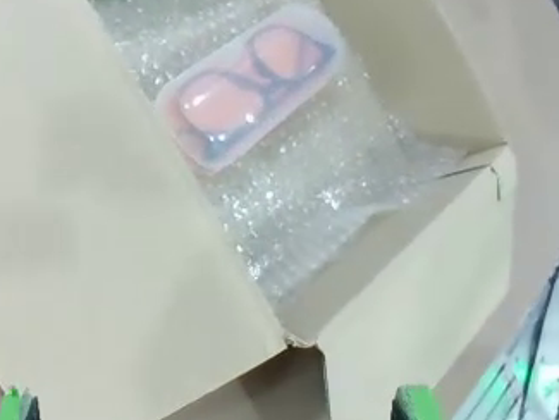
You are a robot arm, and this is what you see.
What distance is the surface at (78, 248) from the camera at?
a: 0.266 m
b: 0.917 m
c: 0.494 m
d: 0.144 m
a: 0.266 m

From the camera's viewpoint, is the surface at (181, 124) closer in than the surface at (472, 155)?
a: No
b: Yes
b: Yes

How far is it from the surface at (506, 209) over to the surface at (472, 148)?
a: 0.092 m
b: 0.055 m
b: 0.055 m

Could you tell me how far apart the surface at (78, 248) and the surface at (281, 186) really are?
a: 0.180 m
b: 0.289 m
a: 0.180 m

Check whether the distance from the camera to the surface at (472, 148) exceeds 0.33 m.
a: No
b: Yes
b: Yes

Checking: how far is the surface at (344, 92) from my camera right now?
a: 0.319 m
b: 0.479 m
b: 0.479 m

At what distance from the camera does the surface at (506, 209) appear?
a: 0.279 m
b: 0.730 m
c: 0.452 m
c: 0.452 m

